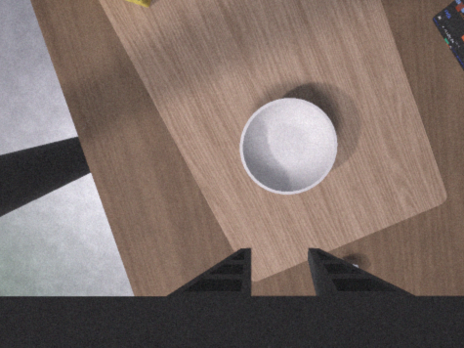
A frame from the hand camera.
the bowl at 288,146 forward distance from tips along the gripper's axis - 9.6 inches
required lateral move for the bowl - right
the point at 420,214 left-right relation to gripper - right
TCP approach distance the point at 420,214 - 9.7 inches
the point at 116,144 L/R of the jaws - left
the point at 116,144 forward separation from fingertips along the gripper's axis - 9.7 inches
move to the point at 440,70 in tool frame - right by 7.3 inches, up by 2.7 inches and forward by 9.9 inches
